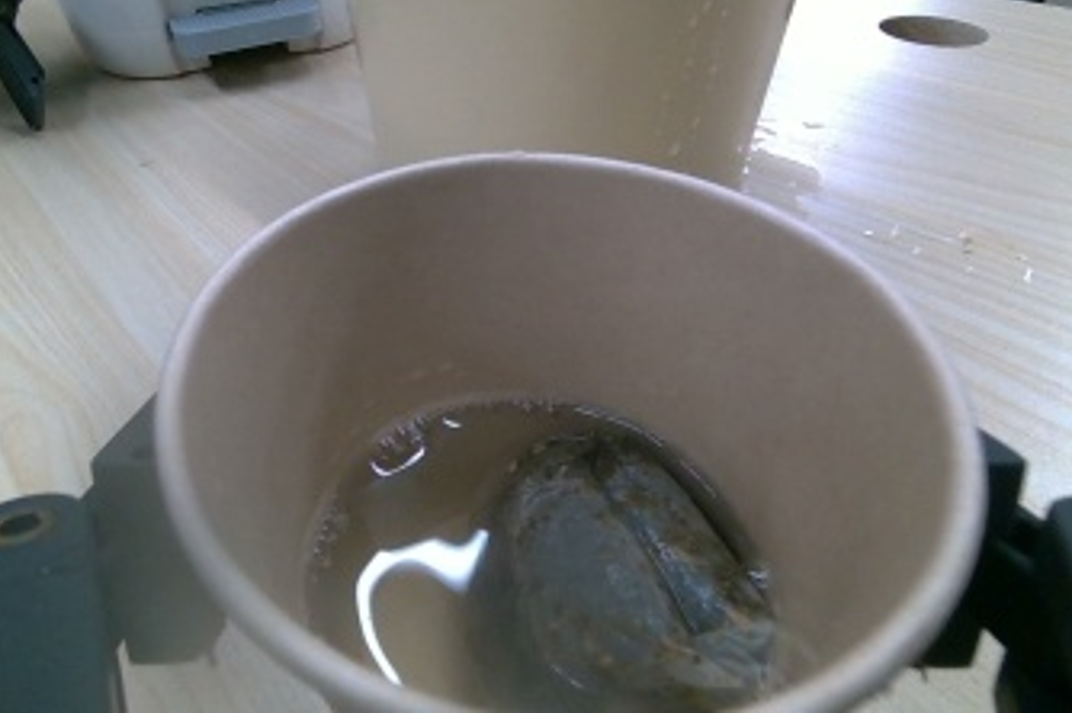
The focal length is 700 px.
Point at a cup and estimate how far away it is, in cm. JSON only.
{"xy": [582, 46], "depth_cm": 17.6}
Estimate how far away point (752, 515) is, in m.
0.101
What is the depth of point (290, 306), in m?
0.088
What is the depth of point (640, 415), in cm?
12.9
